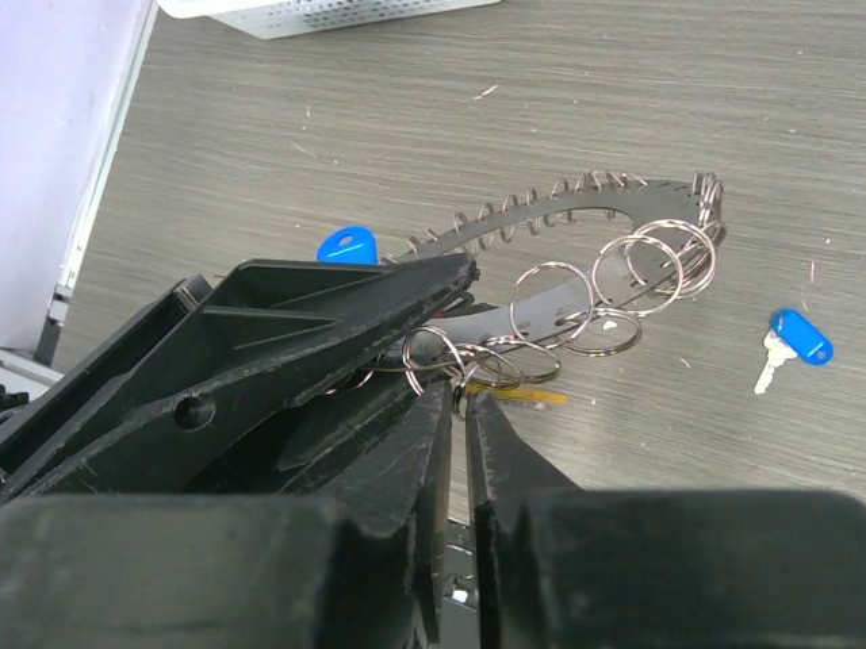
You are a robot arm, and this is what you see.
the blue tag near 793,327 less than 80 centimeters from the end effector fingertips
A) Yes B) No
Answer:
A)
